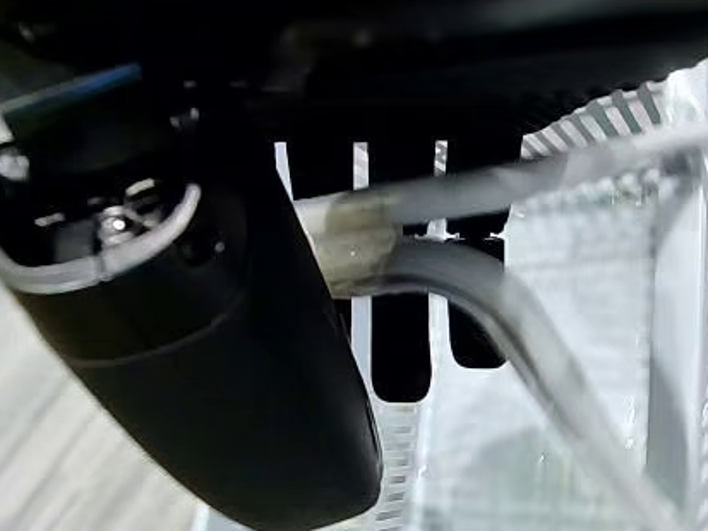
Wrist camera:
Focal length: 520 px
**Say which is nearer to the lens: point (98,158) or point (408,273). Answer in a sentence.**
Point (98,158) is the nearer one.

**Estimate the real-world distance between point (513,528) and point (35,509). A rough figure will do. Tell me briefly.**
Estimated: 106 cm.

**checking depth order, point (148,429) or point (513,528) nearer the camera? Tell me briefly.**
Looks like point (148,429).

